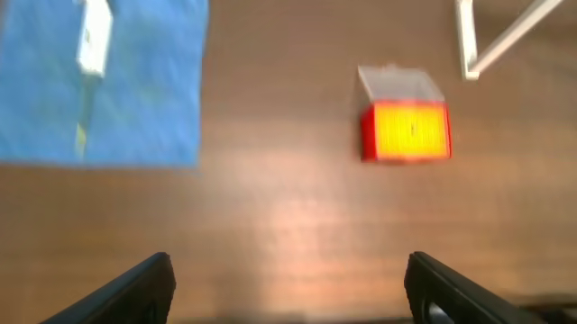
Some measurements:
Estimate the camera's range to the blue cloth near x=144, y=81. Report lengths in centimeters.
approximately 44.7 cm
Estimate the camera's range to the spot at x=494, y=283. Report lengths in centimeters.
approximately 49.9 cm
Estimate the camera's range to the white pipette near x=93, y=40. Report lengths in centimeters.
approximately 42.6 cm
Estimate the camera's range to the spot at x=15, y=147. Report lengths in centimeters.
approximately 40.7 cm
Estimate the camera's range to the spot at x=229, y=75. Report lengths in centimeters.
approximately 47.3 cm
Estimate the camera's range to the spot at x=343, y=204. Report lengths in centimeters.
approximately 47.5 cm
